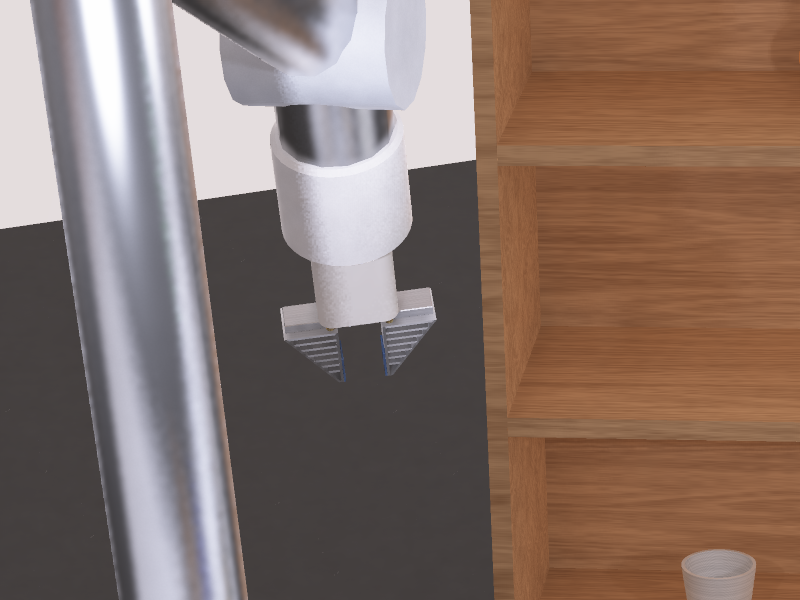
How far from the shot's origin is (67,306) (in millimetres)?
5540

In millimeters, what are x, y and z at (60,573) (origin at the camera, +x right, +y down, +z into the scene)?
(-462, 372, 4479)

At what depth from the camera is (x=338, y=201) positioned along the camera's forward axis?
180.4cm

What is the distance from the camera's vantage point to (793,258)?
301.6 cm

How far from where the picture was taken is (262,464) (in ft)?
15.82

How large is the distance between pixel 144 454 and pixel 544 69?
1477 mm

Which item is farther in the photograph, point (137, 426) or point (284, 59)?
point (284, 59)

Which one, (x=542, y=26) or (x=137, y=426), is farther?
(x=542, y=26)

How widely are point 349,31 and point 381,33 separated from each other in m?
0.02

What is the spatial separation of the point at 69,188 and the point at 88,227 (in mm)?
20

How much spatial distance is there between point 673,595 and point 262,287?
8.424 feet

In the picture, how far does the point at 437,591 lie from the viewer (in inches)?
171.80

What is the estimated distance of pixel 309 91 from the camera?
175.0cm

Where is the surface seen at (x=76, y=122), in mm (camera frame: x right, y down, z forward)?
(-147, -81, 1492)

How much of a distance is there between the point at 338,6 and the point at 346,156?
11.8cm

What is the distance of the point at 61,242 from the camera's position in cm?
587.6

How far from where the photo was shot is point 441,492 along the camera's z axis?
4688 mm

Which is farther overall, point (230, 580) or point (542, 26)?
point (542, 26)

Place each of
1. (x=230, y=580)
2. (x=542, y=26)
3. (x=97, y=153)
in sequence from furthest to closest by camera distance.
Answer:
(x=542, y=26)
(x=230, y=580)
(x=97, y=153)

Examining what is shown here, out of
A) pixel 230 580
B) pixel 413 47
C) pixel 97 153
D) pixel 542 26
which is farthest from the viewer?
pixel 542 26

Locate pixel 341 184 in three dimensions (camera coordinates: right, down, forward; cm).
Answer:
(-3.2, -6.3, 179.6)

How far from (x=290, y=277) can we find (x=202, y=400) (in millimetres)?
4065

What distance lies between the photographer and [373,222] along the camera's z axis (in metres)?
1.82
